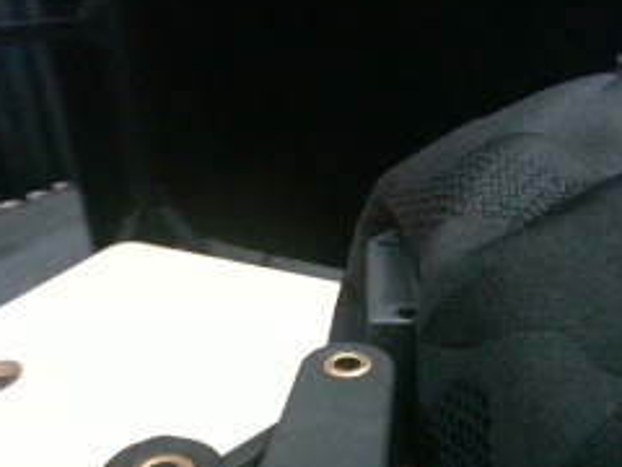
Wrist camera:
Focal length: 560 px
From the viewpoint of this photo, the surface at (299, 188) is 1.163 meters away.
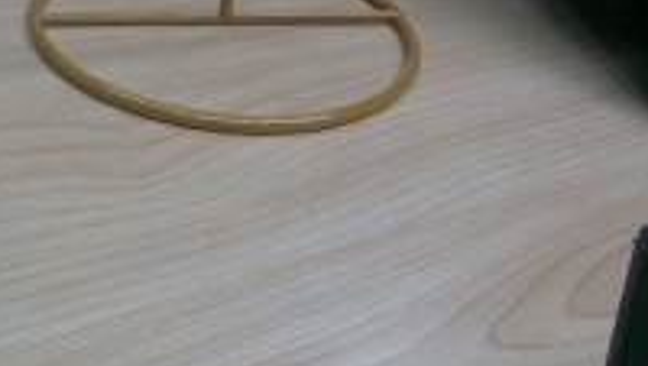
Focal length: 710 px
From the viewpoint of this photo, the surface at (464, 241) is 0.215 meters away.
